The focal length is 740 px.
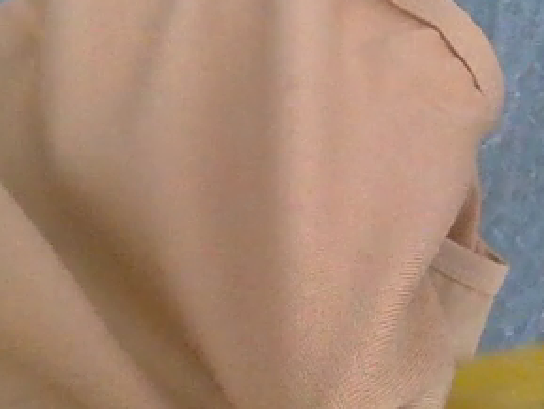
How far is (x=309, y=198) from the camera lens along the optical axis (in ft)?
0.338

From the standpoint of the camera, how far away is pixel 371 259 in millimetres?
100

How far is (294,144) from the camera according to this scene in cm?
10.8

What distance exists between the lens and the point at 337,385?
90 mm

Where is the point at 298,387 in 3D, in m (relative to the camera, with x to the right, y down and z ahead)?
(0.003, 0.022, 0.091)

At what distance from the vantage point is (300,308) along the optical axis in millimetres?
95

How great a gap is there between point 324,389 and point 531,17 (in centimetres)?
31.2

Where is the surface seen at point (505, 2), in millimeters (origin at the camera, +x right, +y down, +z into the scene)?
(111, -96, 346)

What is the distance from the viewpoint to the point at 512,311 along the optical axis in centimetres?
33.7

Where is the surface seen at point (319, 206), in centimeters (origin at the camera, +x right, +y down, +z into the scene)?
(0.7, 0.0, 10.3)

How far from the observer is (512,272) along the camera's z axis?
0.339m

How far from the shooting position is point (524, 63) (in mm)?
350

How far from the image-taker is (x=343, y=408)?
0.089 m
